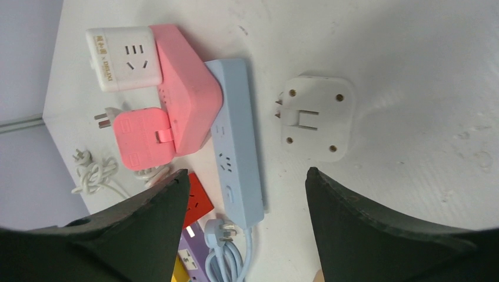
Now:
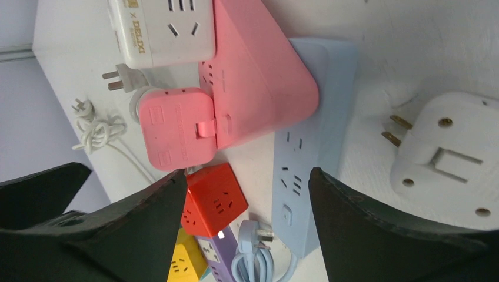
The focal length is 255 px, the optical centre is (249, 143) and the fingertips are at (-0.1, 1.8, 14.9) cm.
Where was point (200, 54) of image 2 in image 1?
[151, 80]
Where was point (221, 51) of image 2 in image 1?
[166, 78]
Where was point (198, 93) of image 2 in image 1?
[155, 109]
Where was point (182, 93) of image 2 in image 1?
[143, 110]
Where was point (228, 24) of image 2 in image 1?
[165, 58]
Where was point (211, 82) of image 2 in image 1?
[165, 102]
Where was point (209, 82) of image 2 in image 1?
[164, 102]
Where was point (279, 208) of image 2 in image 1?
[224, 191]
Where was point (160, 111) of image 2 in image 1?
[128, 123]
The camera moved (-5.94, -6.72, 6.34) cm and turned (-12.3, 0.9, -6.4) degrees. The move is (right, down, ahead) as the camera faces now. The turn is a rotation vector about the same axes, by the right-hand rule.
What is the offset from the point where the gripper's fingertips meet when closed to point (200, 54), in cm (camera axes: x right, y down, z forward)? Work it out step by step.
Match in image 1: (151, 80)
Lens distortion: small
Without the rotation = (151, 80) rotated by (12.3, -0.9, 6.4) degrees = (149, 5)
Parallax in x = 149 - 200 = -51 px
Pixels from centre = 149 - 249 = -100 px
Depth = (focal length × move right - pixels from centre × move ahead) / parallax = (255 × (-5.94) - (-100) × 6.34) / (-51) = (-1514.7 - (-634)) / (-51) = -880.7 / (-51) = 17.3 cm
Right of the camera = (x - centre x) × depth / focal length = (200 - 249) × 17.3 / 255 = -3.3 cm
Down from the camera = (y - centre y) × depth / focal length = (54 - 143) × 17.3 / 255 = -6.0 cm
Offset = (right, down, depth) - fingertips = (-3.3, -6.0, 17.3) - (-0.1, 1.8, 14.9) = (-3.2, -7.8, 2.4) cm
Would the fingertips close on that exact spot? no
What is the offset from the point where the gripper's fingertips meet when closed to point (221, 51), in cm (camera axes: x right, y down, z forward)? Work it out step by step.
Match in image 1: (166, 78)
Lens distortion: small
Without the rotation = (166, 78) rotated by (12.3, -0.9, 6.4) degrees = (166, 5)
Parallax in x = 166 - 221 = -55 px
Pixels from centre = 166 - 249 = -83 px
Depth = (focal length × move right - pixels from centre × move ahead) / parallax = (255 × (-5.94) - (-83) × 6.34) / (-55) = (-1514.7 - (-526.22)) / (-55) = -988.48 / (-55) = 18.0 cm
Right of the camera = (x - centre x) × depth / focal length = (221 - 249) × 18.0 / 255 = -2.0 cm
Down from the camera = (y - centre y) × depth / focal length = (51 - 143) × 18.0 / 255 = -6.5 cm
Offset = (right, down, depth) - fingertips = (-2.0, -6.5, 18.0) - (-0.1, 1.8, 14.9) = (-1.9, -8.3, 3.1) cm
Would the fingertips close on that exact spot? no
